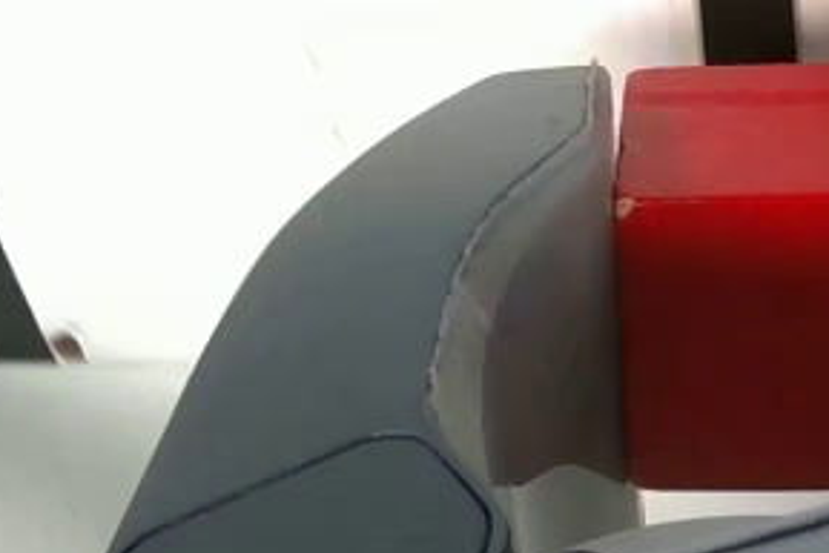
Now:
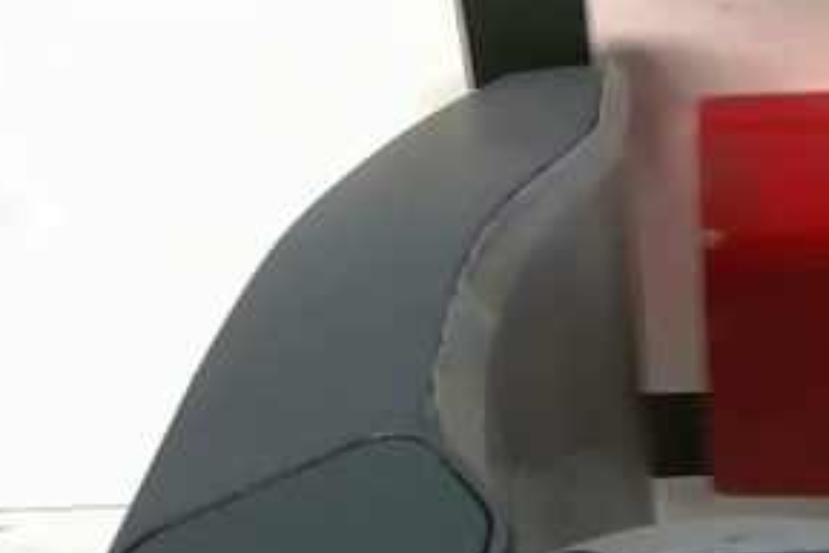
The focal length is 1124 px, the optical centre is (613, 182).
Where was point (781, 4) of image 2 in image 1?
out of view
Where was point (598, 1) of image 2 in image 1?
out of view
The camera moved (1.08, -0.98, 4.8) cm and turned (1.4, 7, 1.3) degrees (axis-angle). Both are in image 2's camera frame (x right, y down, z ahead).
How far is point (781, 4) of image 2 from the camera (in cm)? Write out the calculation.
Same point in image 1: out of view, so can't triangulate
Depth by eye ~ 15.5 cm
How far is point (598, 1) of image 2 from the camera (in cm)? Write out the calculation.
Same point in image 1: out of view, so can't triangulate
Depth by eye ~ 15.6 cm
